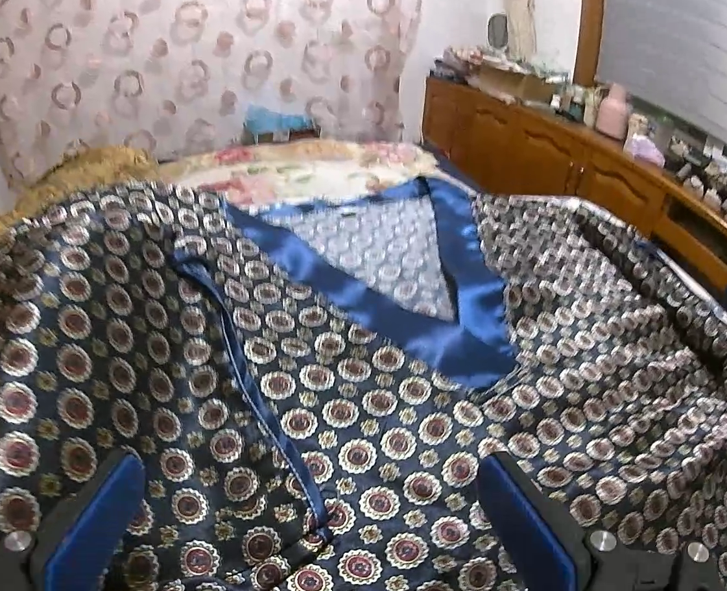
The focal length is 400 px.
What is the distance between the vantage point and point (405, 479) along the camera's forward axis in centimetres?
15.3

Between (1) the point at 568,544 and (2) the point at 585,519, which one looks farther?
(2) the point at 585,519

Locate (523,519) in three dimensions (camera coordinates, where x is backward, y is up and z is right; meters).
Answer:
(-0.077, -0.050, 0.039)

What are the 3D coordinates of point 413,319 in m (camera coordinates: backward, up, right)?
(-0.242, -0.014, 0.030)

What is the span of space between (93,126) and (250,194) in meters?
1.181

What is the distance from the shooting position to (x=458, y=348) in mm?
221

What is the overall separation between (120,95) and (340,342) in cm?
192.7

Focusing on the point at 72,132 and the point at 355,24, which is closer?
the point at 72,132

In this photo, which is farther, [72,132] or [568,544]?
[72,132]

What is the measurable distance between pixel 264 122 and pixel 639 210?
166.0 cm

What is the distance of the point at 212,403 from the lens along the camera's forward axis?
0.165m

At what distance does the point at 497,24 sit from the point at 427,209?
226.1cm

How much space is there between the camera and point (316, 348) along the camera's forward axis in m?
0.210

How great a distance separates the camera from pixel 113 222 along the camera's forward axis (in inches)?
7.23

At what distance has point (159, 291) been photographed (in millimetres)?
188

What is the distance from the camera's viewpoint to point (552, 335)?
24.8 centimetres

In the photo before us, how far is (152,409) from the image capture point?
0.145m

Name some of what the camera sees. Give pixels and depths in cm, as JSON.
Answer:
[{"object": "garment", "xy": [380, 494], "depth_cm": 14.7}]
